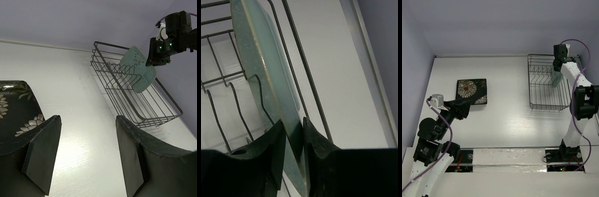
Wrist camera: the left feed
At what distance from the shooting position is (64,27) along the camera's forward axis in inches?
28.09

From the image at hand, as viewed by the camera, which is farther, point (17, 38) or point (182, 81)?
point (182, 81)

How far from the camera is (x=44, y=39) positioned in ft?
2.337

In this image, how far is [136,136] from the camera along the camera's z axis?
9.2 cm

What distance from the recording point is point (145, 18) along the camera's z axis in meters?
0.872

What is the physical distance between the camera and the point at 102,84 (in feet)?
2.330

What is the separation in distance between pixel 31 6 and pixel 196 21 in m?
0.722

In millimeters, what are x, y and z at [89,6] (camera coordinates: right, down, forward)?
(-38, -382, 687)

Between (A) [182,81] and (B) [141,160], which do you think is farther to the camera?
(A) [182,81]

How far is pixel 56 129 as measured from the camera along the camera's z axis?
13.1cm

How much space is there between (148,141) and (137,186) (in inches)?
0.86

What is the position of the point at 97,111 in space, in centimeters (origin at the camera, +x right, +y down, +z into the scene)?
(-0.5, 4.7, 58.8)

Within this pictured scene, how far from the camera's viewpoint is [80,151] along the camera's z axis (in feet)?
1.487

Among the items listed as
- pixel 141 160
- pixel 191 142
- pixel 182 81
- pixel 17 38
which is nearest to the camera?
pixel 141 160

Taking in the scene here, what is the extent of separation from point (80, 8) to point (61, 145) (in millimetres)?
547

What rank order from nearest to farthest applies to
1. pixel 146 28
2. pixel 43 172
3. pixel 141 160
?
pixel 141 160 → pixel 43 172 → pixel 146 28

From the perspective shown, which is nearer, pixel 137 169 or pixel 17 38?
pixel 137 169

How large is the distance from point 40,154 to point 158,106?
77.3cm

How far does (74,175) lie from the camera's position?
15.84 inches

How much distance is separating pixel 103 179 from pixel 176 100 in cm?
63.9

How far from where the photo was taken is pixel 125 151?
0.108 meters

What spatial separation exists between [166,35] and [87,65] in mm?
347

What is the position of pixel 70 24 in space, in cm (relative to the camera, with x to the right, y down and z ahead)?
(-12.0, -32.1, 71.4)
